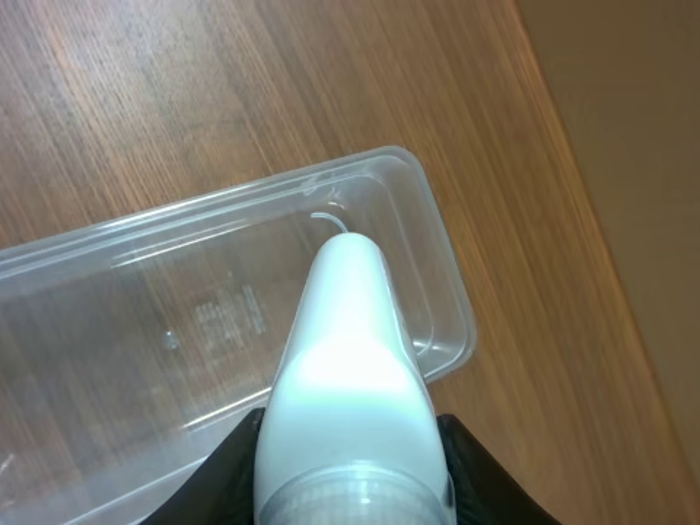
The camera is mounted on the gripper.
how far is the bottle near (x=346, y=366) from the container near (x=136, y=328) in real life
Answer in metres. 0.268 m
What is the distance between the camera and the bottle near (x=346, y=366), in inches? 3.0 in
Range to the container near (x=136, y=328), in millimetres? 305 mm
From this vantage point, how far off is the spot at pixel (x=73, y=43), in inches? 11.9 in
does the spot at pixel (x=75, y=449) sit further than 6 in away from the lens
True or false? True
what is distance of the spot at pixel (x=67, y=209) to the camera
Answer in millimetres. 296 mm
